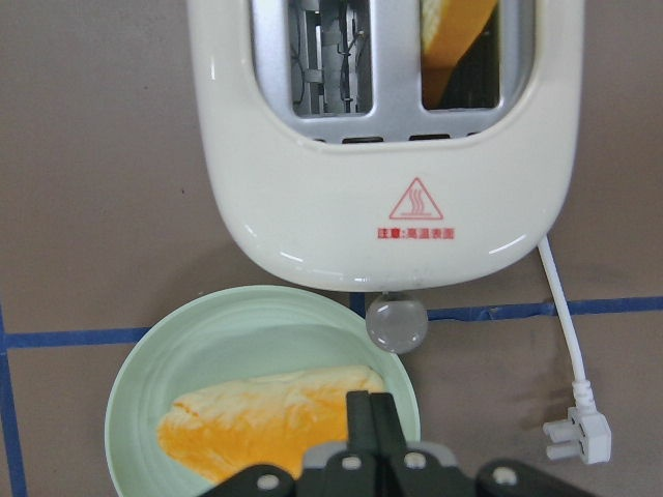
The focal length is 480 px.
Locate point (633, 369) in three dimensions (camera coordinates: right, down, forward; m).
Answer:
(0.209, 0.088, 0.337)

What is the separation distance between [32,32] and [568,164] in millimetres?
318

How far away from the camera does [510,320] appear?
32.9 centimetres

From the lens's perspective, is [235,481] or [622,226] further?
[622,226]

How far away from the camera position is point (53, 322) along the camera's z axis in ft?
1.033

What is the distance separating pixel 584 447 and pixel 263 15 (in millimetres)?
329

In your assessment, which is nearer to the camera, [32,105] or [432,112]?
[432,112]

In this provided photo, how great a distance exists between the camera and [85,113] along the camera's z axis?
30.2 centimetres

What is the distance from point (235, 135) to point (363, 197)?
45 mm

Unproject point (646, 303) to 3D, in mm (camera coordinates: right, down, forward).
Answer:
(216, 41, 332)

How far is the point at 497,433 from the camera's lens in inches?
13.29

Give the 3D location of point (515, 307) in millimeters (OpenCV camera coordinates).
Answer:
(122, 42, 328)

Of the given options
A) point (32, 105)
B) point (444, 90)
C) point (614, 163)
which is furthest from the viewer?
point (614, 163)

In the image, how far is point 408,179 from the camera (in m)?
0.155

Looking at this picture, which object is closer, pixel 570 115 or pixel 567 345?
pixel 570 115

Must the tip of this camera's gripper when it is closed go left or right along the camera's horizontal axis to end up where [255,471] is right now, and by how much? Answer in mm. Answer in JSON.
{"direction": "left", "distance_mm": 29}

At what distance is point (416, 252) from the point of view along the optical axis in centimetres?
15.8

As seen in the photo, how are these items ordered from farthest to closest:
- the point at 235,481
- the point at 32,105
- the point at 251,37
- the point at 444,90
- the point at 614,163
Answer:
the point at 614,163 > the point at 32,105 > the point at 444,90 > the point at 251,37 > the point at 235,481

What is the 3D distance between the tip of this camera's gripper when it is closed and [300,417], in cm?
13.2

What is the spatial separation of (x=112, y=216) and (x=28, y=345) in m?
0.104

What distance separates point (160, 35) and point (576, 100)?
251 mm

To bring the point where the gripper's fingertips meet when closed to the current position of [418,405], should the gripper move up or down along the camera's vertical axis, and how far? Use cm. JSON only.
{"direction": "down", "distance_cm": 5.1}

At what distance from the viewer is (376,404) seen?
0.147m

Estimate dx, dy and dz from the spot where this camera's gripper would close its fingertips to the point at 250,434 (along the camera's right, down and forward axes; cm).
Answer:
(-6.2, 5.0, 11.9)

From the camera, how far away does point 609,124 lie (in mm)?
318

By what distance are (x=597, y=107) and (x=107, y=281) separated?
0.343 metres

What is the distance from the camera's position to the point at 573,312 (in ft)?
1.086
